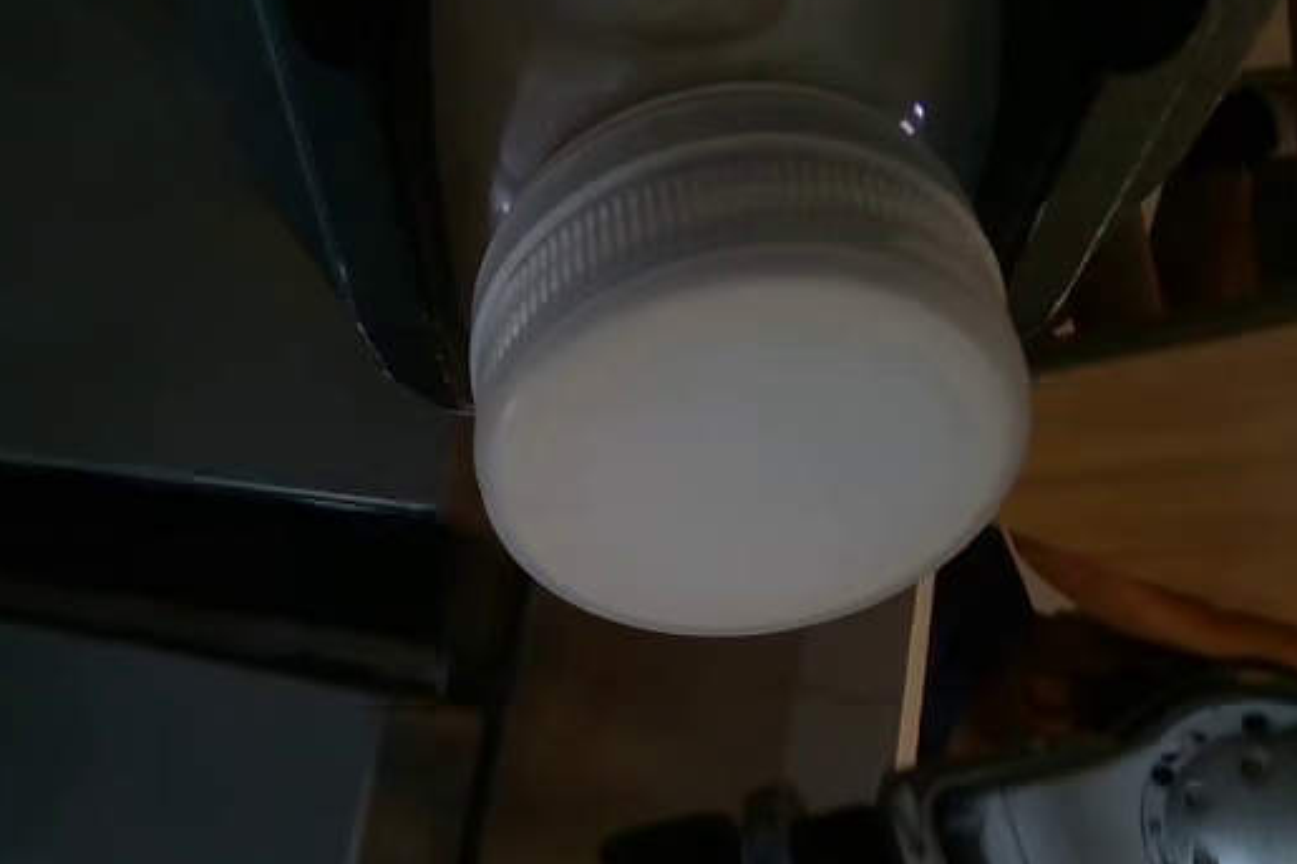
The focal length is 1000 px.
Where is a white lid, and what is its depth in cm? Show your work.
Location: (751, 376)
Opposite edges: (475, 372), (1018, 347)
Apparent size = √((1018 - 475)² + (372 - 347)²) = 544 px
Real size ≈ 3.6 cm
Depth = focal length × real size / apparent size = 1000 × 3.6 / 544 = 6.6 cm
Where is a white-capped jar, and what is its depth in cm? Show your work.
Location: (711, 107)
Opposite edges: (478, 274), (983, 238)
Apparent size = √((983 - 478)² + (274 - 238)²) = 506 px
Real size ≈ 3.5 cm
Depth = focal length × real size / apparent size = 1000 × 3.5 / 506 = 6.9 cm
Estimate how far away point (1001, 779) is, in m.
0.23
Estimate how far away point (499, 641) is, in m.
0.29
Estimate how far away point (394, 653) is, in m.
0.27
